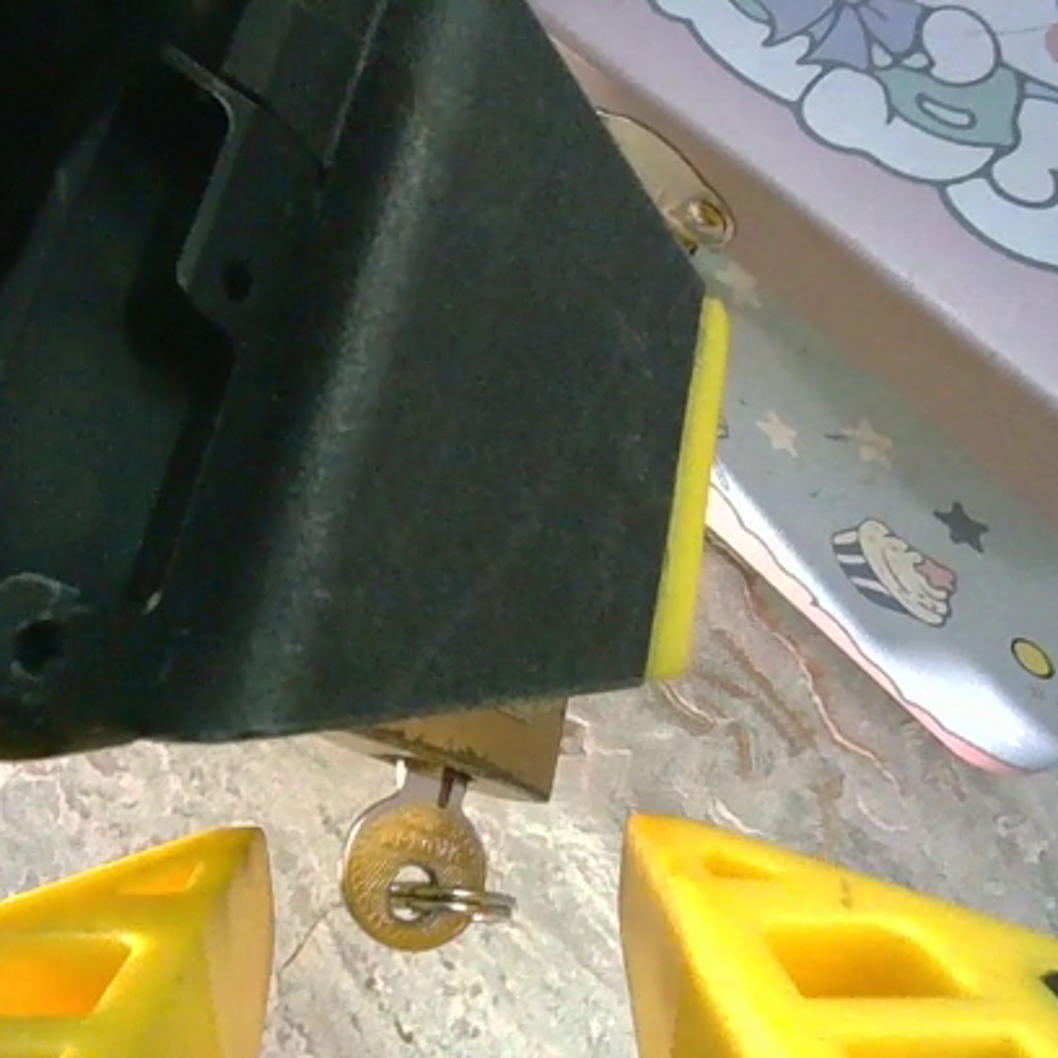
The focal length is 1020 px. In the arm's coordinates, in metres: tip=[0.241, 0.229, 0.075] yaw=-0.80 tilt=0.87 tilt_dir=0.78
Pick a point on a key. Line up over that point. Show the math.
Key: at (413, 872)
Spot straight below the gripper: (447, 872)
Gap right in the image ≈ -0.003 m
Gap up in the image ≈ 0.000 m
Image right, in the arm's axes = (cos(yaw), sin(yaw)) = (cos(-0.80), sin(-0.80)) = (0.697, -0.717)
Image up, in the arm's axes = (-sin(yaw), cos(yaw)) = (0.717, 0.697)
Move = gap right × image right + gap up × image up = -0.003 × (0.697, -0.717) + 0.000 × (0.717, 0.697) = (-0.002, 0.002) m
New position = tip + move = (0.241, 0.229) + (-0.002, 0.002) = (0.239, 0.231) m
Distance to move = √((-0.002)² + 0.002²) = 0.003 m
Lined up to begin with (within 0.02 m)? 0.003 < 0.02, so yes
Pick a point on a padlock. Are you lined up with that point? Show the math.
Padlock: at (475, 753)
Spot straight below the gripper: (447, 872)
Gap right in the image ≈ 0.003 m
Gap up in the image ≈ 0.011 m
Image right, in the arm's axes = (cos(yaw), sin(yaw)) = (cos(-0.80), sin(-0.80)) = (0.697, -0.717)
Image up, in the arm's axes = (-sin(yaw), cos(yaw)) = (0.717, 0.697)
Move = gap right × image right + gap up × image up = 0.003 × (0.697, -0.717) + 0.011 × (0.717, 0.697) = (0.010, 0.006) m
New position = tip + move = (0.241, 0.229) + (0.010, 0.006) = (0.251, 0.235) m
Distance to move = √(0.010² + 0.006²) = 0.012 m
Lined up (within 0.02 m)? 0.012 < 0.02, so yes
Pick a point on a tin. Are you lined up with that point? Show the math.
Tin: at (950, 385)
Spot straight below the gripper: (447, 872)
Gap right in the image ≈ 0.051 m
Gap up in the image ≈ 0.044 m
Image right, in the arm's axes = (cos(yaw), sin(yaw)) = (cos(-0.80), sin(-0.80)) = (0.697, -0.717)
Image up, in the arm's axes = (-sin(yaw), cos(yaw)) = (0.717, 0.697)
Move = gap right × image right + gap up × image up = 0.051 × (0.697, -0.717) + 0.044 × (0.717, 0.697) = (0.067, -0.006) m
New position = tip + move = (0.241, 0.229) + (0.067, -0.006) = (0.308, 0.223) m
Distance to move = √(0.067² + (-0.006)²) = 0.067 m
Lined up (within 0.02 m)? 0.067 ≥ 0.02, so no
